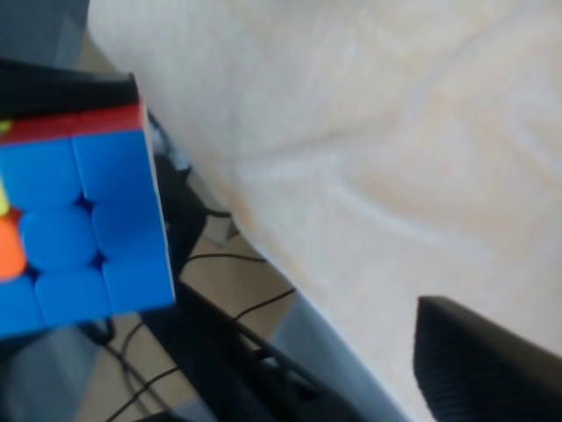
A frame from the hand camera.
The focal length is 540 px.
Q: I want to know how far the spot at (524, 142) is from the camera. Answer in cm. Digits only.
A: 31.0
Q: How far is the spot at (233, 74) from me, looking through this camera (cm)? Digits only.
A: 38.1
Q: Which would the camera see as farther away: the spot at (380, 179) or the spot at (533, 154)?
A: spot at (380, 179)
Q: depth check: the spot at (233, 260) beyond the spot at (346, 280)? Return a boolean.
A: True
Q: What's the camera's distance to the spot at (515, 147) (cm)? Digits only.
A: 31.3
